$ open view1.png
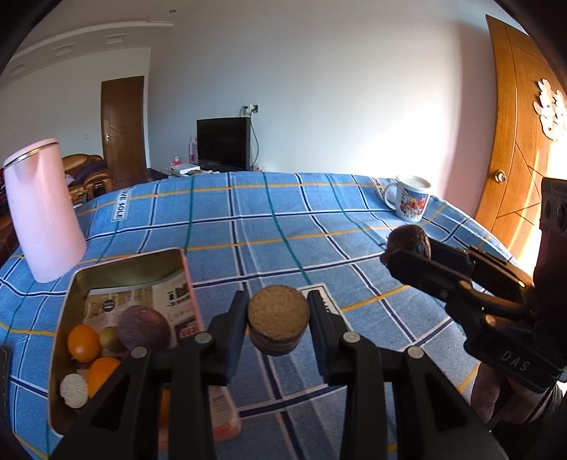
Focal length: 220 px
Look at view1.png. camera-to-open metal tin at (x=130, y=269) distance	214 mm
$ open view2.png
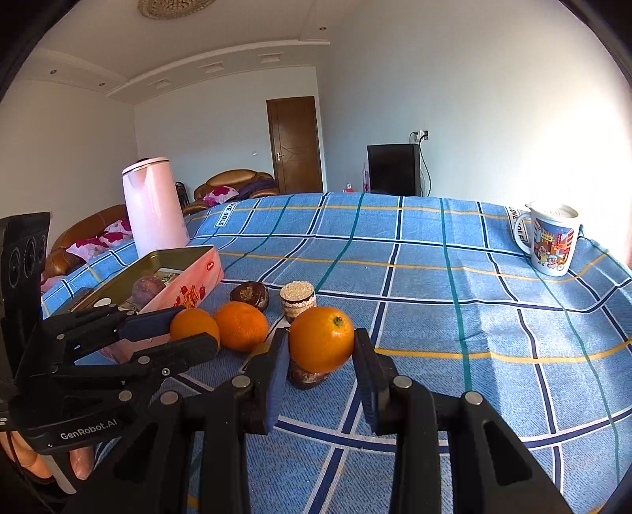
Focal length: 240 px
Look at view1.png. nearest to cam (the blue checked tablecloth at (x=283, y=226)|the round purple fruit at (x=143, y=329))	the round purple fruit
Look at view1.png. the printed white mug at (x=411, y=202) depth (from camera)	425 mm
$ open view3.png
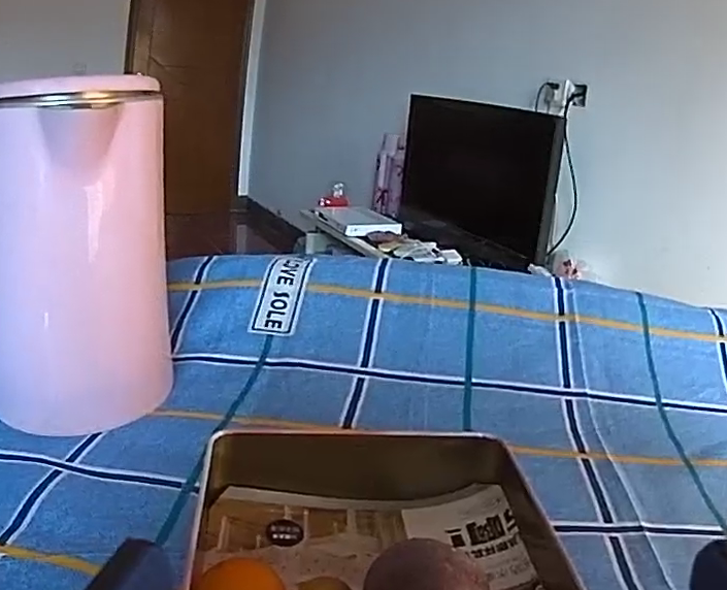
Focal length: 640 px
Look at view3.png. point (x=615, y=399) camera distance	449 mm
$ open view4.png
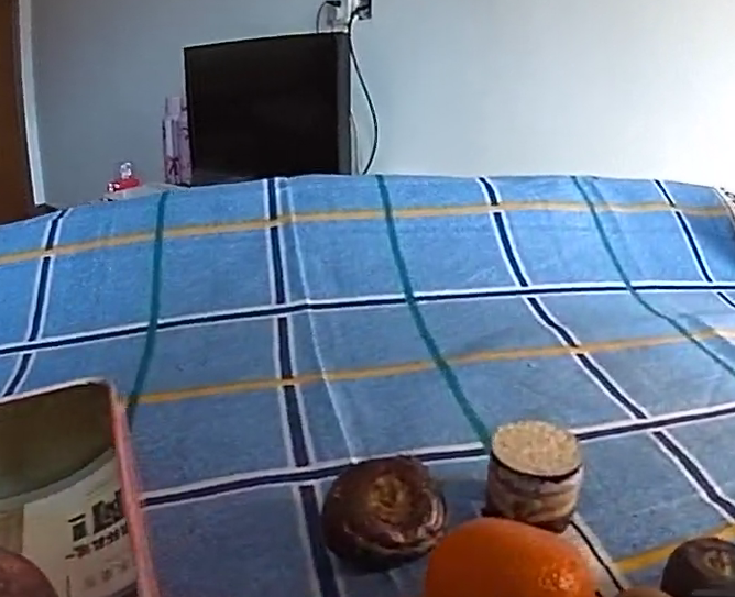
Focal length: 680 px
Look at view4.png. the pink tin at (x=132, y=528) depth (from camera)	160 mm
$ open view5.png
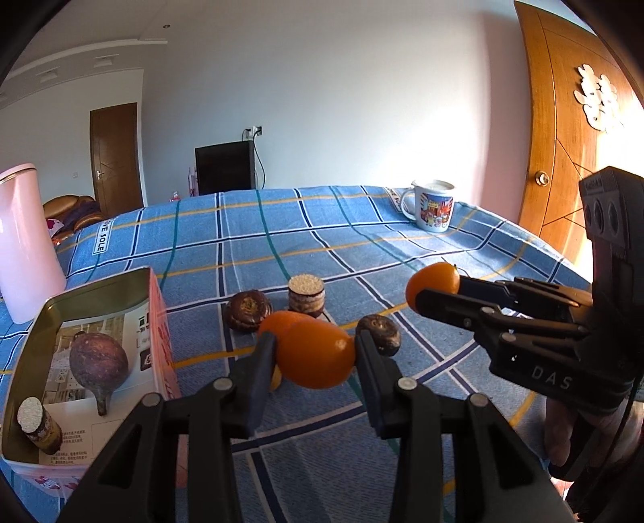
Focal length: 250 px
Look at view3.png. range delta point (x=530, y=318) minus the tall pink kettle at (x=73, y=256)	167 mm
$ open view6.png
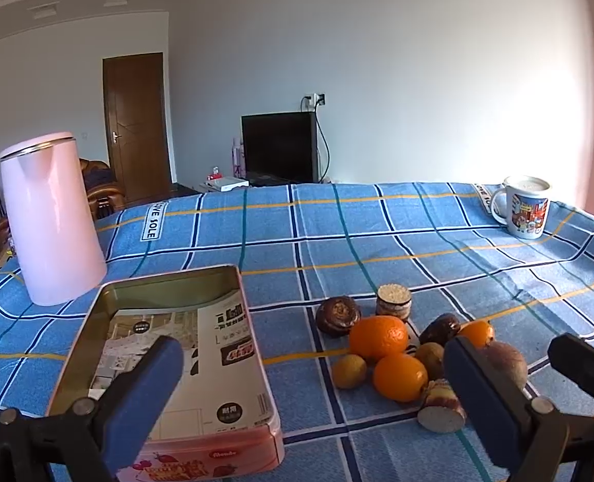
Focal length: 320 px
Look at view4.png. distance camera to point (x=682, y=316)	398 mm
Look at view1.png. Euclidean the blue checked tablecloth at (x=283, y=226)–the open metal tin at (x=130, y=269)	255 mm
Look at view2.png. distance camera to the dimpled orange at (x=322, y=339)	104 mm
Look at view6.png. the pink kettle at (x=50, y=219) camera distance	303 mm
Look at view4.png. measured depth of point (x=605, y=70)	1279 mm
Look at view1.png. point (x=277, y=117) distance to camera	1426 mm
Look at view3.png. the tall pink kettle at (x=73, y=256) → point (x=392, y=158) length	2266 mm
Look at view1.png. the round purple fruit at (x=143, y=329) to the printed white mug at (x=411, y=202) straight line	530 mm
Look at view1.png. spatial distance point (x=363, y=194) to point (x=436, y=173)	795 mm
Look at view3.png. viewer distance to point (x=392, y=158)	2524 mm
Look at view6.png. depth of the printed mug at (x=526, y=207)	429 mm
